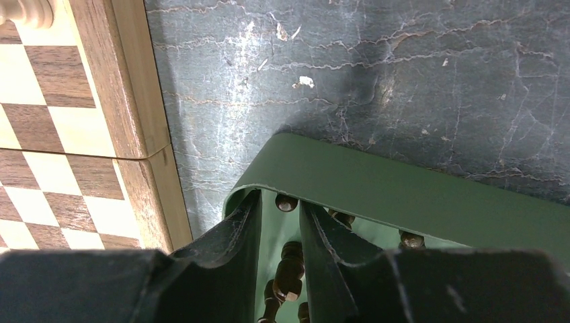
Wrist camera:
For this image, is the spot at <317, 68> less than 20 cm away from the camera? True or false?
True.
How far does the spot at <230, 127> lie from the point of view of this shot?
16.5 cm.
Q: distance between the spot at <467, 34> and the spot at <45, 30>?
18.8 cm.
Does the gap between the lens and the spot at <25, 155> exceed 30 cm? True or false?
False.
